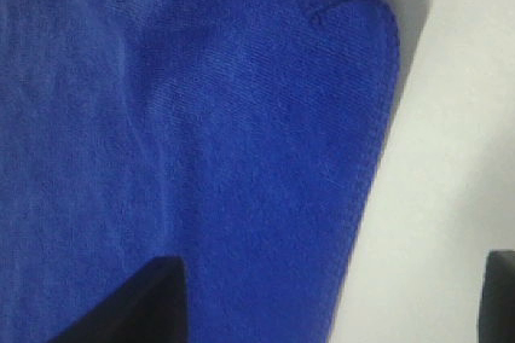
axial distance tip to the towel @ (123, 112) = 15.1 cm
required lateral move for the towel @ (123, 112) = left
